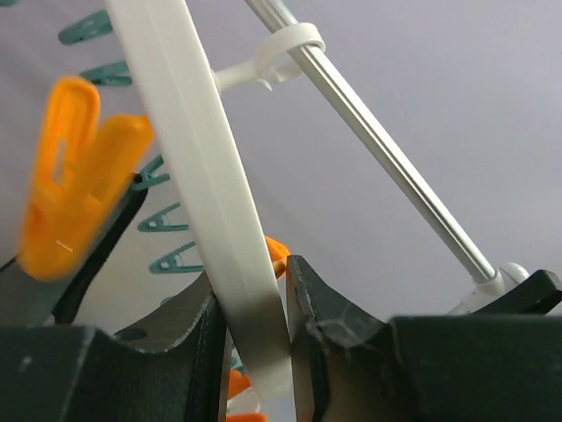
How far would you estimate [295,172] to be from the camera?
0.55 meters

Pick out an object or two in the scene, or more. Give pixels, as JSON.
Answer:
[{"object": "hanger", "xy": [187, 140]}]

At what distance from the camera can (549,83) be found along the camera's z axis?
1.741ft

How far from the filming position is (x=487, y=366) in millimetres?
32

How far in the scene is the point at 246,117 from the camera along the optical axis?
1.688 ft

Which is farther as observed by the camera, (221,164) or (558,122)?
(558,122)

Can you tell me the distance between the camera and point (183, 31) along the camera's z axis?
9.2 centimetres

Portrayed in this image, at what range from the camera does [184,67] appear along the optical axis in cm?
9.3

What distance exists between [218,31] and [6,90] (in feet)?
0.93

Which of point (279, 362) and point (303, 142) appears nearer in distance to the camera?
point (279, 362)

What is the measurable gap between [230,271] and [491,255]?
2.011 feet

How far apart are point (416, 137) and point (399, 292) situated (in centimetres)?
25.3

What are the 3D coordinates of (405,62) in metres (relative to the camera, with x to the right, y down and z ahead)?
(0.163, -0.194, 0.508)

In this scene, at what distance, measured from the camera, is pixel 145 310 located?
609mm

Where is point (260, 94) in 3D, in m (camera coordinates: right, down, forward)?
(-0.027, -0.152, 0.506)

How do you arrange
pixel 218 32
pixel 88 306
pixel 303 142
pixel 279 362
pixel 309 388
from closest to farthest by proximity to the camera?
1. pixel 309 388
2. pixel 279 362
3. pixel 218 32
4. pixel 303 142
5. pixel 88 306

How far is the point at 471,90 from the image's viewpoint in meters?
0.53

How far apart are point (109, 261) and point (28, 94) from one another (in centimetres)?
25.3
